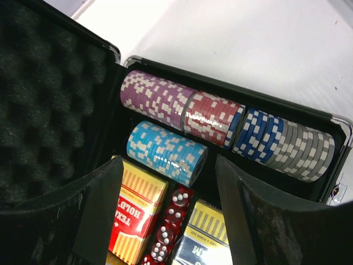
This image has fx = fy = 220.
[request] Depth reading at the spot at pixel (300, 174)? Report lengths in centimetres. Format: JSON
[reply] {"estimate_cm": 15.4}
[request] i need the depth for the red deck at (135, 215)
Report lengths in centimetres. Format: JSON
[reply] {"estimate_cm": 20.9}
[request] Between the red deck at (135, 215) and the blue deck at (207, 237), how far is it? Report lengths in centimetres. Format: JSON
[reply] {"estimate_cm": 7.2}
